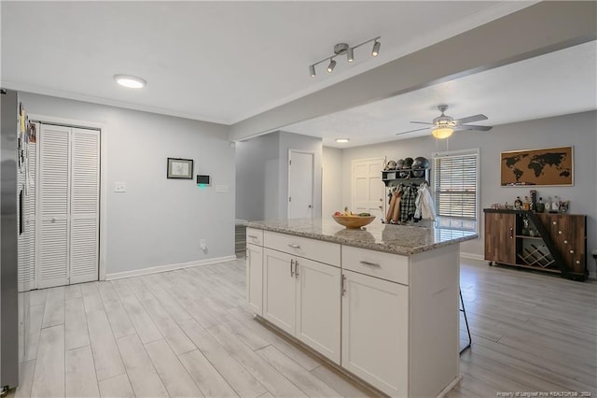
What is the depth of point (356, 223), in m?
2.318
